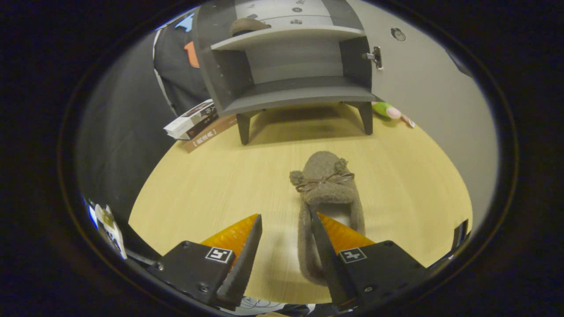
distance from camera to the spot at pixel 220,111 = 0.106 m
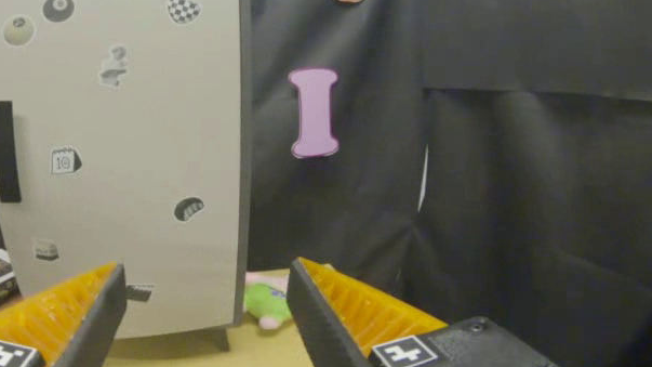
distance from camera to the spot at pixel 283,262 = 1.132 m
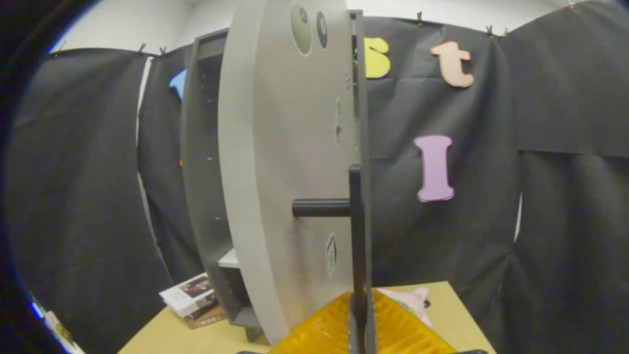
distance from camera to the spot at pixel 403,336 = 0.072 m
